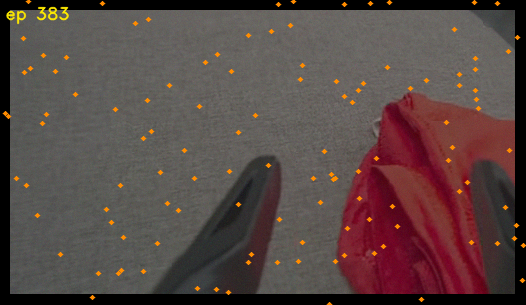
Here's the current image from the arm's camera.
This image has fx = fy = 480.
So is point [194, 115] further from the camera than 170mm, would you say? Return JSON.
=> {"estimate": true}
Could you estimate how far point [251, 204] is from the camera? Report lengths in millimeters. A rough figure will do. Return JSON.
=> {"estimate_mm": 92}
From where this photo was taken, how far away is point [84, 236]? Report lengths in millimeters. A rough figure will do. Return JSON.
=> {"estimate_mm": 209}
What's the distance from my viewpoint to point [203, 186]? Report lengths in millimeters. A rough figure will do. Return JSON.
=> {"estimate_mm": 226}
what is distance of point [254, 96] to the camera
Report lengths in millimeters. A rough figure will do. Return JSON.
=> {"estimate_mm": 275}
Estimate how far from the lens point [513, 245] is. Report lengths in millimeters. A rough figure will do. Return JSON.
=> {"estimate_mm": 76}
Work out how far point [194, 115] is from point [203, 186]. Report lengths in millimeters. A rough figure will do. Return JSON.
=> {"estimate_mm": 52}
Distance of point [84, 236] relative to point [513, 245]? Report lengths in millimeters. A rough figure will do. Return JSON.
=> {"estimate_mm": 175}
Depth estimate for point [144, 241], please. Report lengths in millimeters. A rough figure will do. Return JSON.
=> {"estimate_mm": 206}
